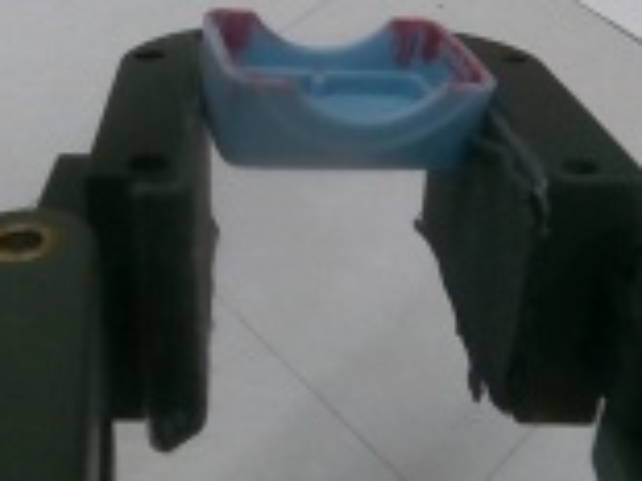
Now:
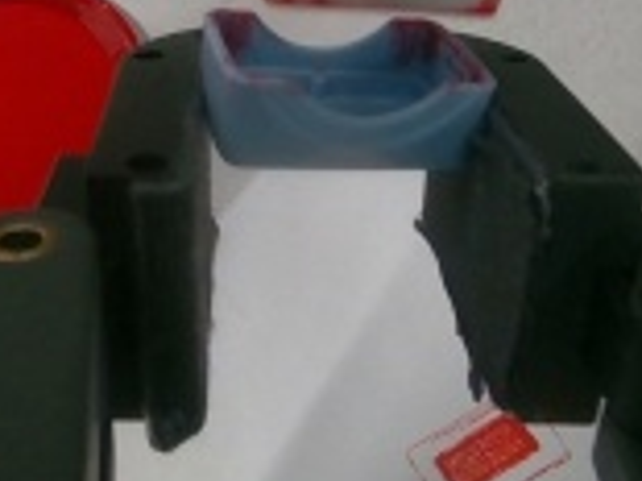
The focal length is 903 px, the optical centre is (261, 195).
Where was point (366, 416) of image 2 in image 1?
out of view
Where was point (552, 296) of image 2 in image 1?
on the gripper
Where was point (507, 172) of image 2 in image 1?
on the gripper
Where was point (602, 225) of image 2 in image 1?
on the gripper
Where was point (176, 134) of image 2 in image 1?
on the gripper
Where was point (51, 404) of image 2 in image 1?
on the gripper
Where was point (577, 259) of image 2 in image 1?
on the gripper
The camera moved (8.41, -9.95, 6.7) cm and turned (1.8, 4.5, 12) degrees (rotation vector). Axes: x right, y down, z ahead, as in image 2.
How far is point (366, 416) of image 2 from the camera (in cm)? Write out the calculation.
In image 1: out of view, so can't triangulate
Depth by eye ≈ 14.4 cm
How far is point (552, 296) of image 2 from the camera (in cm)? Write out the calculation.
In image 1: it moves with the camera, so can't triangulate
Depth by eye ≈ 7.9 cm
